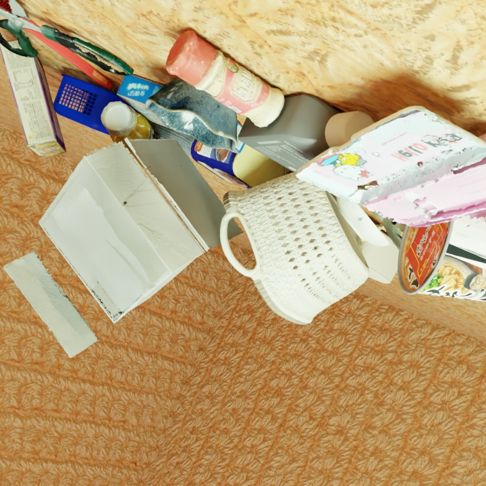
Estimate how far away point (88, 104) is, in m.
0.88
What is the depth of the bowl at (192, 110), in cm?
68.1
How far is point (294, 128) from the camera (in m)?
0.58
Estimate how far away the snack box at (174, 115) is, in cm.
79.2
